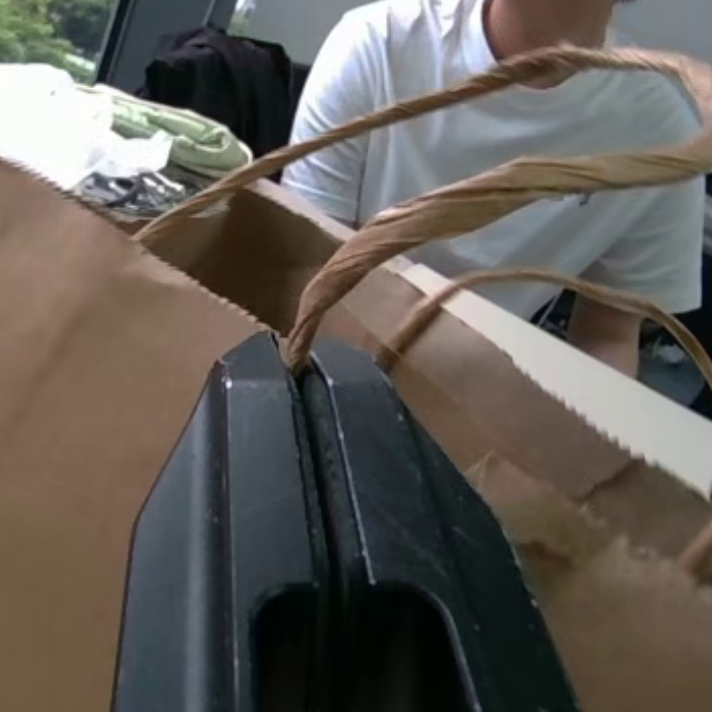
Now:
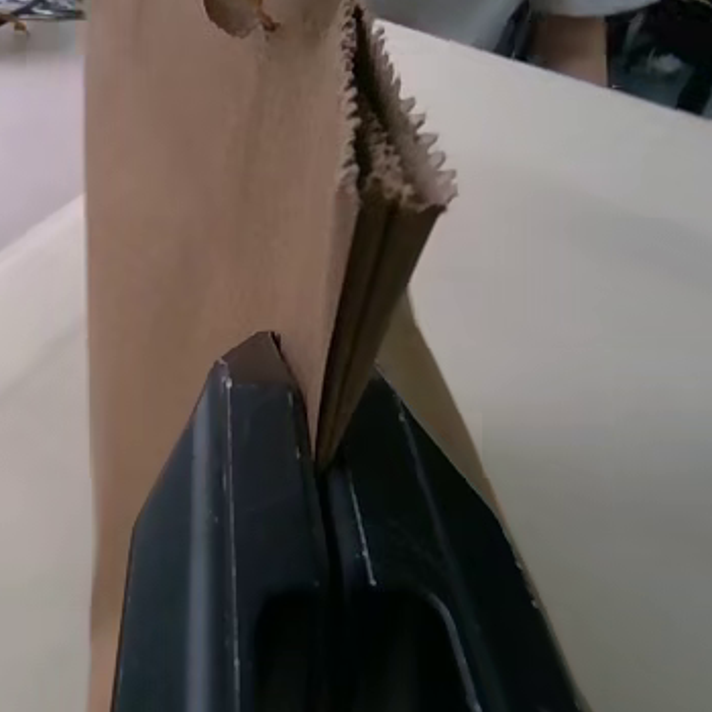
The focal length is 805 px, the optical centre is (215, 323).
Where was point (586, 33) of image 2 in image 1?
[625, 329]
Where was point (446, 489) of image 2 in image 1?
on the gripper
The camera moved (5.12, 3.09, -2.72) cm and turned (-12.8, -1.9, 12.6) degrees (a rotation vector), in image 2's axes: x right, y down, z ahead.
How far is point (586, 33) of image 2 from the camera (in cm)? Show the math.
In image 1: (625, 329)
Lens distortion: too large to triangulate
Estimated depth ≈ 90.1 cm
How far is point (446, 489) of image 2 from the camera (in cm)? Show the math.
In image 1: it moves with the camera, so can't triangulate
Estimated depth ≈ 6.5 cm
